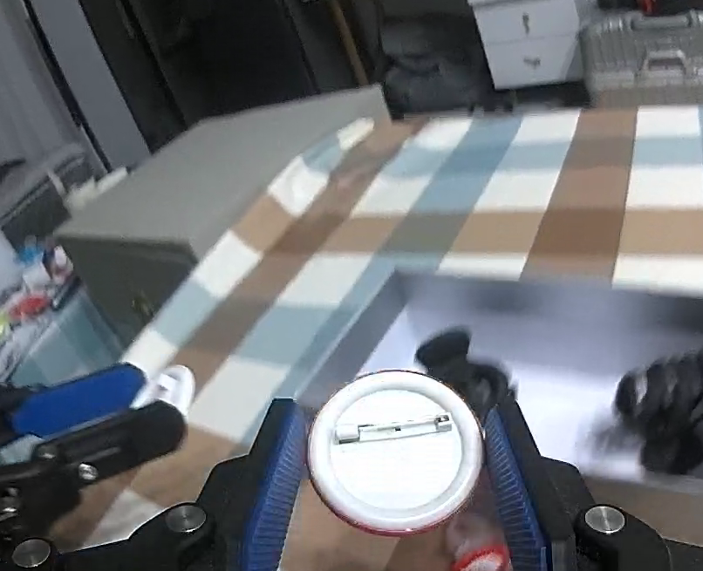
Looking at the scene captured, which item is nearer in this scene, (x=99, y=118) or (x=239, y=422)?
(x=239, y=422)

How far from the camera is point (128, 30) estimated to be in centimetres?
234.6

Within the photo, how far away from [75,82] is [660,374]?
335.3 cm

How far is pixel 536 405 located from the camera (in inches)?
10.16

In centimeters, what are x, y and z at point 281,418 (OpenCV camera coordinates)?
(-1.5, 2.8, 11.2)

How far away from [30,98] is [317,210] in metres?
3.22

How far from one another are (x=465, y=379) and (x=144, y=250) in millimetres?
425

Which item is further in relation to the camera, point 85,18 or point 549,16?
point 85,18

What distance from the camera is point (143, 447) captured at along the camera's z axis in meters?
0.16

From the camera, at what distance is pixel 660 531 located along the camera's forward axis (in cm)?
15.4

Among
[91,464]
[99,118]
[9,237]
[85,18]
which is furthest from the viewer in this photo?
[99,118]

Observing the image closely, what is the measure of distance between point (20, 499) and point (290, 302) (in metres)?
0.31

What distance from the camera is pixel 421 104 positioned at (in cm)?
193.1

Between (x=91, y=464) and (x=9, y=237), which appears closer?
(x=91, y=464)

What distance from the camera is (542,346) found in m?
0.26

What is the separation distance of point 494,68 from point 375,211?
1405 millimetres

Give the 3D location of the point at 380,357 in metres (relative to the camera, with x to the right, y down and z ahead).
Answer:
(0.015, 0.039, 0.285)

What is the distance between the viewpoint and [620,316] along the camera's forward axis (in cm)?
22.4

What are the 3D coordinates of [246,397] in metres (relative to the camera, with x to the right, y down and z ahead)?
(-0.071, 0.075, 0.352)

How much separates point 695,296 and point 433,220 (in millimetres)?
270

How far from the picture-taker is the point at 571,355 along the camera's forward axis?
0.26m

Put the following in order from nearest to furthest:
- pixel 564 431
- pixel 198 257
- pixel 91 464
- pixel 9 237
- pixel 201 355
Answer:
pixel 91 464
pixel 564 431
pixel 201 355
pixel 198 257
pixel 9 237

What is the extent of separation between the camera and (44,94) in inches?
113.60
